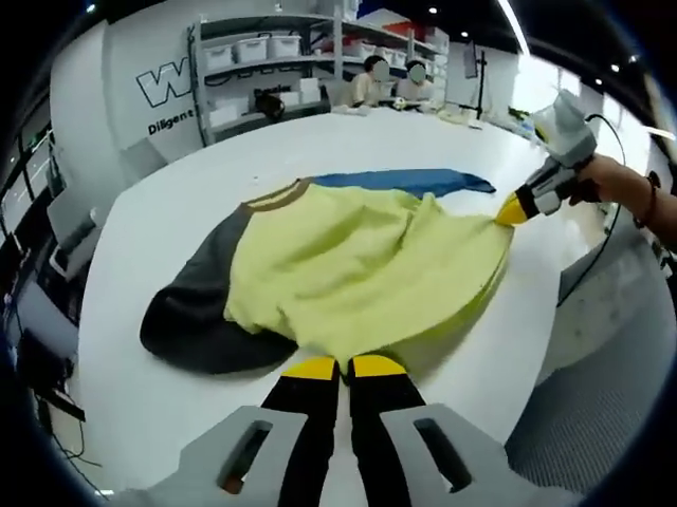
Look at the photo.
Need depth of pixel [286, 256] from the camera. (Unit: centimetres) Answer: 26.2 cm.
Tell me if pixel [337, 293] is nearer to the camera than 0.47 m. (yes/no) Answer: Yes.
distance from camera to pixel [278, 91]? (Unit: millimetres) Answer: 2186 mm.
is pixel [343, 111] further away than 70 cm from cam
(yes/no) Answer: Yes.
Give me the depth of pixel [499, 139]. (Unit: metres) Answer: 0.892 m.
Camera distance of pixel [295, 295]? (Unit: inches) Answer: 8.5 in.
